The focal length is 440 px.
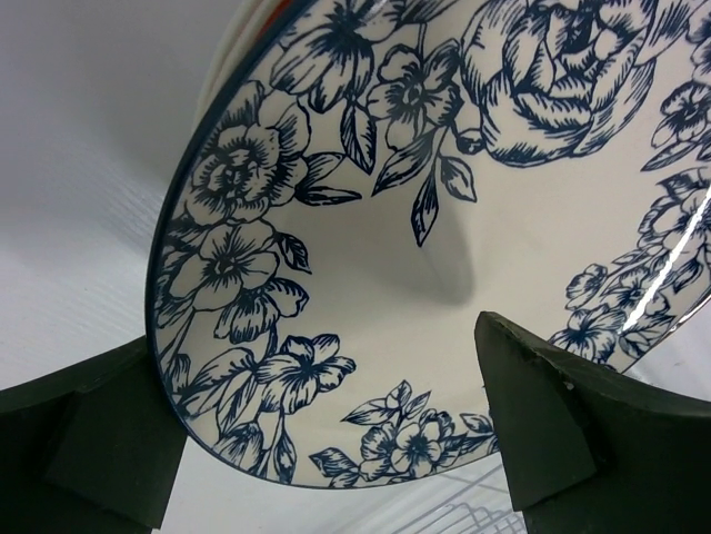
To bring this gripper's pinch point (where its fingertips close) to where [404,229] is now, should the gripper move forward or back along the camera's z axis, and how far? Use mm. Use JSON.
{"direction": "back", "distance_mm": 19}

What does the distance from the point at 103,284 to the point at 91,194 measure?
0.040 meters

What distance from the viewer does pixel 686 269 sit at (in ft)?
0.599

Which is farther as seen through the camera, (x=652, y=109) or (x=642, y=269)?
(x=642, y=269)

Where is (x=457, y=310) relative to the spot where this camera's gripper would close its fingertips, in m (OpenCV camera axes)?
(0.043, -0.002, 0.015)

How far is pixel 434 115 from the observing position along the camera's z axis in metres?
0.107

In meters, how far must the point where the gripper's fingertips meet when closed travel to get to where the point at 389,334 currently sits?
0.021

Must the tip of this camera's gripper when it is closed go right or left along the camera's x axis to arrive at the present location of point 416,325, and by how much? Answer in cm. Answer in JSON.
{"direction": "right", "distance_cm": 2.7}

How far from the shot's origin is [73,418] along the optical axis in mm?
77

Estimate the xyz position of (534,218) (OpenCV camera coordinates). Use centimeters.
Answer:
(6.1, -1.9, 14.9)

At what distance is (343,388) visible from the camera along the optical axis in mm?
169

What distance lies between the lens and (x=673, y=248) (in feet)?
0.579

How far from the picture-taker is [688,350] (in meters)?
0.344

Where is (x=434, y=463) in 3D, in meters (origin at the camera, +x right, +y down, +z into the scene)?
(0.037, 0.092, 0.209)

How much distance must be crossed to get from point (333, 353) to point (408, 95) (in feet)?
0.300

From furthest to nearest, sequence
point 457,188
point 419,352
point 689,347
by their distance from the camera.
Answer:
point 689,347 > point 419,352 > point 457,188

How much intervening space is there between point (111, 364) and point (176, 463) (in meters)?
0.043

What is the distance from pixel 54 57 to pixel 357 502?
36.0 centimetres

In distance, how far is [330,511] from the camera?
1.188 ft

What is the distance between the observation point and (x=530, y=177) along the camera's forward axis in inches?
5.35

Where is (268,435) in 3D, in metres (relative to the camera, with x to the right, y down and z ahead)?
(-0.033, 0.060, 0.160)

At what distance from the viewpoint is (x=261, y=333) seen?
13.2cm

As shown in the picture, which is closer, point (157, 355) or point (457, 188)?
point (157, 355)

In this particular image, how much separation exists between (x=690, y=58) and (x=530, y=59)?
5.6 centimetres

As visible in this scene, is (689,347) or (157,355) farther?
(689,347)

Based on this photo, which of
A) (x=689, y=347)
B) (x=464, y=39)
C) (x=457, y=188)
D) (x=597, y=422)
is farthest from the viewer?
(x=689, y=347)

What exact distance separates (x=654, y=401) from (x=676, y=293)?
149 mm
